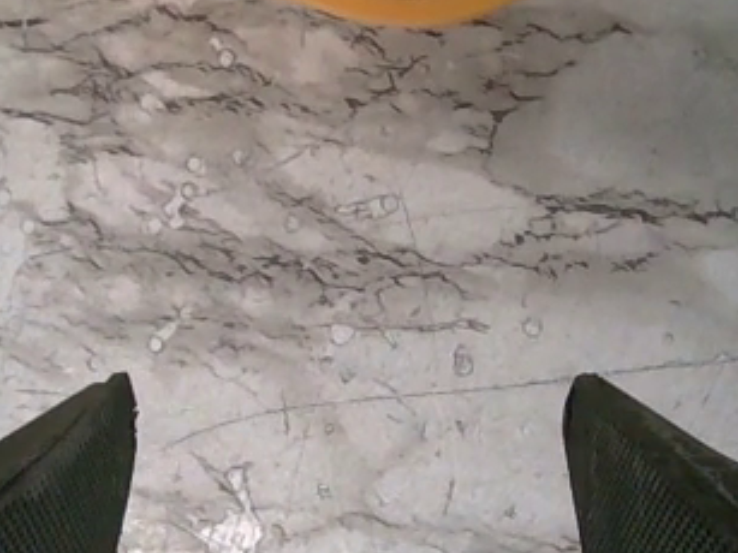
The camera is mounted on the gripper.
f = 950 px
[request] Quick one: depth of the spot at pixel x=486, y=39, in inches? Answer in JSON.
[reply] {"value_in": 10.5}
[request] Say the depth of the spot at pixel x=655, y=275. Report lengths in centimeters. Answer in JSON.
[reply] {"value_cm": 26.4}
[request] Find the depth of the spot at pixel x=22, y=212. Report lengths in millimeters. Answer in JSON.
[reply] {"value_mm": 290}
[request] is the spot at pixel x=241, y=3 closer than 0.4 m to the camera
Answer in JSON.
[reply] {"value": true}
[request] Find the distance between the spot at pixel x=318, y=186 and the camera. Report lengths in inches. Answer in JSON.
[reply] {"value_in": 10.9}
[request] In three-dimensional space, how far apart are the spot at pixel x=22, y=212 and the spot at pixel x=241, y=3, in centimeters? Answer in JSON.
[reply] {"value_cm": 9.3}
